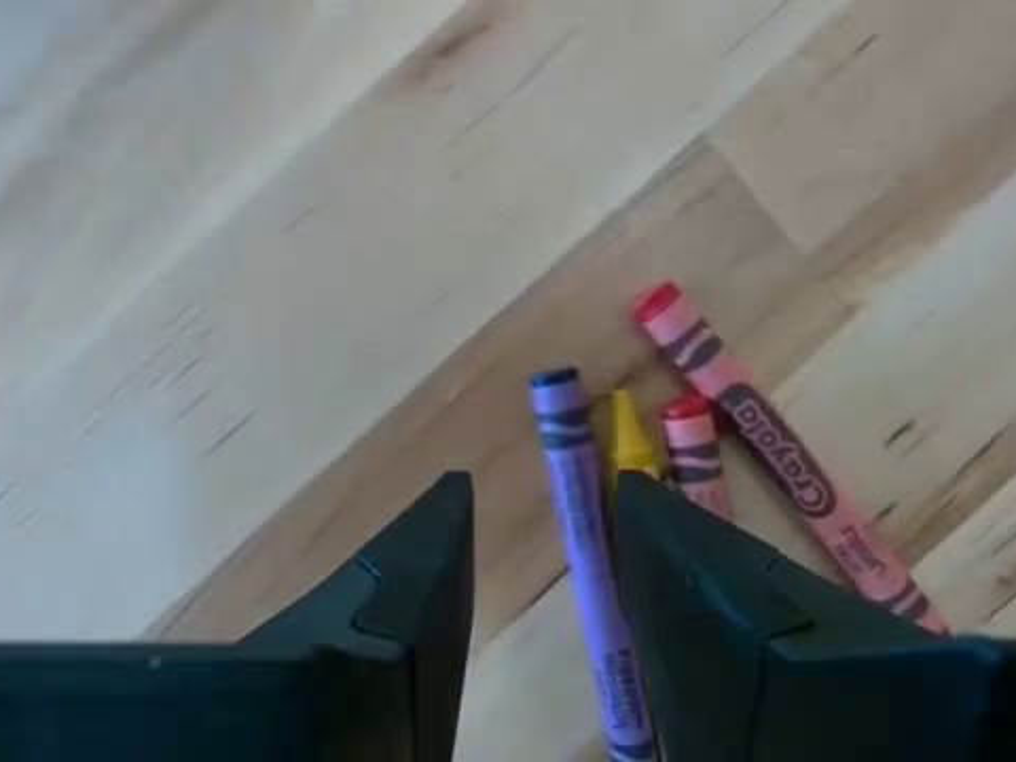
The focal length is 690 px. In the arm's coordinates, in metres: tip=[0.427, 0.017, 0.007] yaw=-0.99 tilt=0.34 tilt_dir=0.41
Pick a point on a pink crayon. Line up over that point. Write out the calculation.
Pink crayon: at (667, 316)
Spot straight below the gripper: (541, 494)
Gap right in the image ≈ 0.021 m
Gap up in the image ≈ 0.030 m
Image right, in the arm's axes = (cos(yaw), sin(yaw)) = (cos(-0.99), sin(-0.99)) = (0.549, -0.836)
Image up, in the arm's axes = (-sin(yaw), cos(yaw)) = (0.836, 0.549)
Move = gap right · image right + gap up · image up = 0.021 · (0.549, -0.836) + 0.030 · (0.836, 0.549) = (0.037, -0.001) m
Target = tip + move = (0.427, 0.017) + (0.037, -0.001) = (0.464, 0.016) m
Length of the move = √(0.037² + (-0.001)²) = 0.037 m
Lined up before the move (within 0.02 m)? 0.037 ≥ 0.02, so no
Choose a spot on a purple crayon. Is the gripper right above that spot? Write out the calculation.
Purple crayon: at (559, 398)
Spot straight below the gripper: (541, 494)
Gap right in the image ≈ 0.002 m
Gap up in the image ≈ 0.016 m
Image right, in the arm's axes = (cos(yaw), sin(yaw)) = (cos(-0.99), sin(-0.99)) = (0.549, -0.836)
Image up, in the arm's axes = (-sin(yaw), cos(yaw)) = (0.836, 0.549)
Move = gap right · image right + gap up · image up = 0.002 · (0.549, -0.836) + 0.016 · (0.836, 0.549) = (0.014, 0.007) m
Target = tip + move = (0.427, 0.017) + (0.014, 0.007) = (0.441, 0.024) m
Length of the move = √(0.014² + 0.007²) = 0.016 m
Lined up (within 0.02 m)? 0.016 < 0.02, so yes
